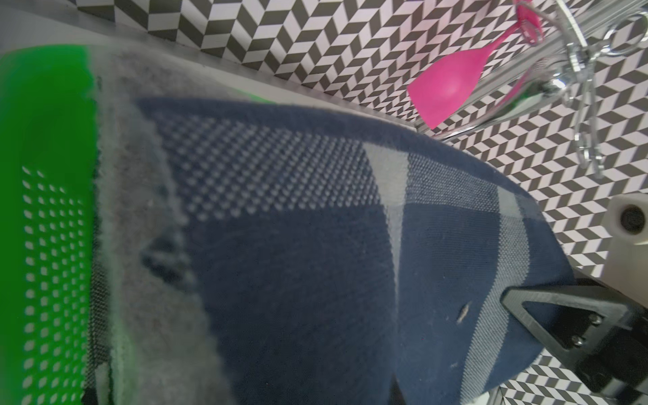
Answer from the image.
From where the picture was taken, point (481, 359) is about 196 millimeters away.
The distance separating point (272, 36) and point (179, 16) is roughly 102 millimeters.
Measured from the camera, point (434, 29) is 367 millimeters away.
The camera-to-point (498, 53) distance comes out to 503 millimeters.
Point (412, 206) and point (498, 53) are 603 millimeters apart.
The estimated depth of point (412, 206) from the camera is 113 millimeters.
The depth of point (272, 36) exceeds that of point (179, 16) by 55 millimeters.
